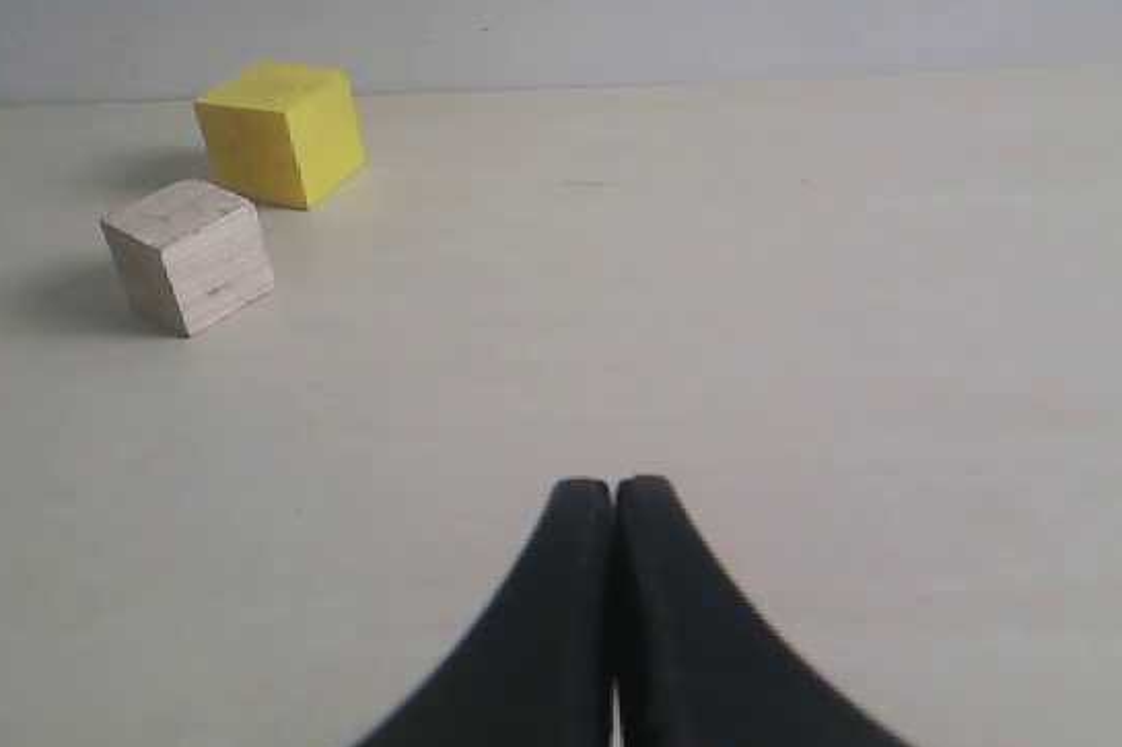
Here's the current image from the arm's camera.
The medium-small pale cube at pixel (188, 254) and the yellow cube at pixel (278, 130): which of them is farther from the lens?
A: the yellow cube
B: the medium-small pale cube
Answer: A
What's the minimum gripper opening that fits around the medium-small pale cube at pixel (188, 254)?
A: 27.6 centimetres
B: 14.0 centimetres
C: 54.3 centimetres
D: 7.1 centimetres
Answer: D
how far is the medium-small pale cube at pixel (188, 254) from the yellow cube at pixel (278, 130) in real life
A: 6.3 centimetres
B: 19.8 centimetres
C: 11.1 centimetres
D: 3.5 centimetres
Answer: C
